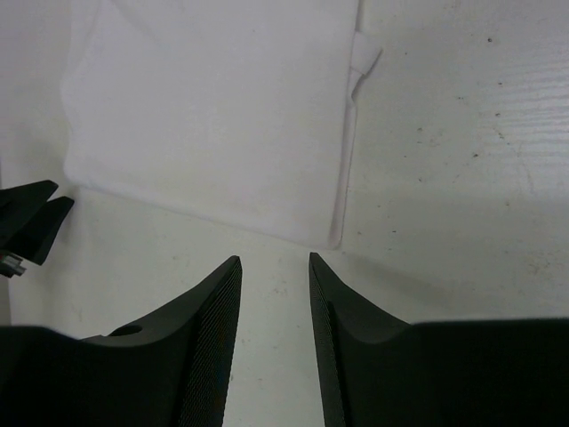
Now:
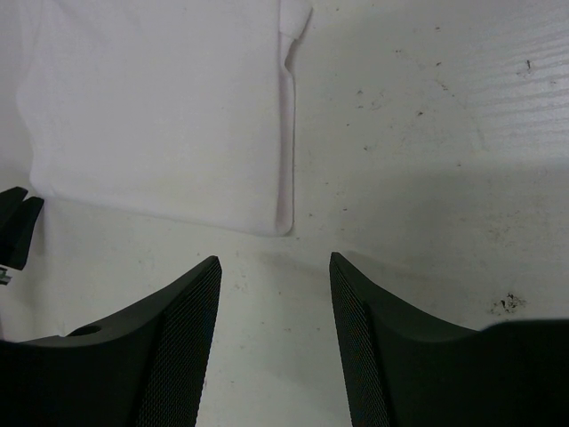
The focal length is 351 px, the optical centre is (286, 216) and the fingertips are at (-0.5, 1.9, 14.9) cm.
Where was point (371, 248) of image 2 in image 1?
[415, 269]
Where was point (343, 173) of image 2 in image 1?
[396, 199]
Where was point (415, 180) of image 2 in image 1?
[465, 212]
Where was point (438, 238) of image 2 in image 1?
[481, 266]
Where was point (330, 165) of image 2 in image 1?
[384, 191]
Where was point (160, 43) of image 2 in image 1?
[221, 55]
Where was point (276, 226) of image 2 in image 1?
[328, 240]
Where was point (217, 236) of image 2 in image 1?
[260, 242]
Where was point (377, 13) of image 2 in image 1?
[444, 62]
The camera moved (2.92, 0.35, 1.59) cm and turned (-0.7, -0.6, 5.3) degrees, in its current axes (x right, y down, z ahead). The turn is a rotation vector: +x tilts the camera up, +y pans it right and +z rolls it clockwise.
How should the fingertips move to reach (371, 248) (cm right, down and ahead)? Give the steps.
Match in image 1: (415, 269)
Lens distortion: small
Corrected for the turn = (415, 269) rotated by (0.7, 0.6, -5.3) degrees = (423, 252)
Disparity in x = 423 - 371 = 52 px
Pixels from centre = 423 - 286 = 137 px
Depth = (focal length * move right - pixels from centre * move ahead) / disparity = (351 * 2.92 - 137 * 1.59) / 52 = (1024.92 - 217.83) / 52 = 807.09 / 52 = 15.5 cm
Right of the camera = (x - centre x) * depth / focal length = (371 - 286) * 15.5 / 351 = 3.8 cm
Down from the camera = (y - centre y) * depth / focal length = (248 - 216) * 15.5 / 351 = 1.4 cm
From the fingertips = (right, down, depth) - fingertips = (3.8, 1.4, 15.5) - (-0.5, 1.9, 14.9) = (4.3, -0.5, 0.6) cm
Between the fingers? maybe
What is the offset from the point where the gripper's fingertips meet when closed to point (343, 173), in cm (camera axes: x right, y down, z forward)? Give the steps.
Match in image 1: (396, 199)
Lens distortion: small
Corrected for the turn = (396, 199) rotated by (0.7, 0.6, -5.3) degrees = (398, 184)
Disparity in x = 398 - 343 = 55 px
Pixels from centre = 398 - 286 = 112 px
Depth = (focal length * move right - pixels from centre * move ahead) / disparity = (351 * 2.92 - 112 * 1.59) / 55 = (1024.92 - 178.08) / 55 = 846.84 / 55 = 15.4 cm
Right of the camera = (x - centre x) * depth / focal length = (343 - 286) * 15.4 / 351 = 2.5 cm
Down from the camera = (y - centre y) * depth / focal length = (173 - 216) * 15.4 / 351 = -1.9 cm
From the fingertips = (right, down, depth) - fingertips = (2.5, -1.9, 15.4) - (-0.5, 1.9, 14.9) = (3.0, -3.8, 0.5) cm
Between the fingers? no
